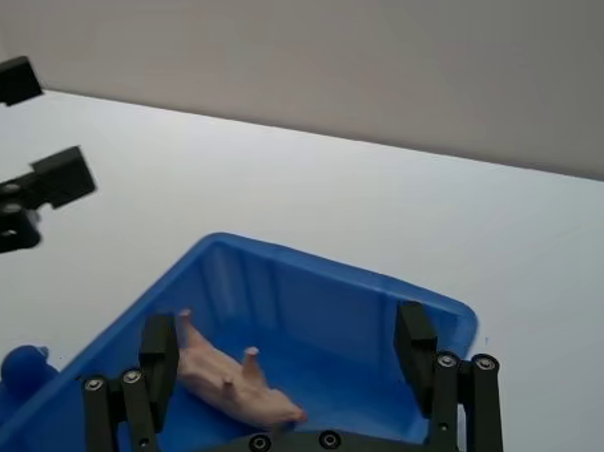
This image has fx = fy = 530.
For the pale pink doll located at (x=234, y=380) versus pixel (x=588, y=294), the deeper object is pixel (x=588, y=294).
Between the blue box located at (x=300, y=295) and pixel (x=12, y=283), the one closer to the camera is the blue box located at (x=300, y=295).
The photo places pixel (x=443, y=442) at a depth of 133 mm.
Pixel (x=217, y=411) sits 321 mm from the camera.
